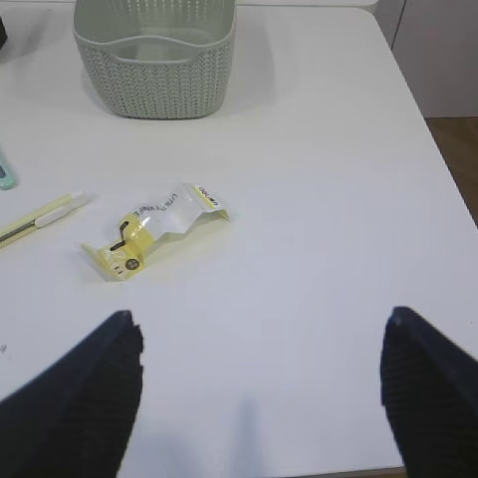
Operator: Gripper needs to go left or right to reach the yellow-green pen?
Robot: Left!
Operator: How far is it, along the gripper's heading, from the fingertips to the yellow-green pen? Roughly is fine.
Robot: 28cm in the pointing direction.
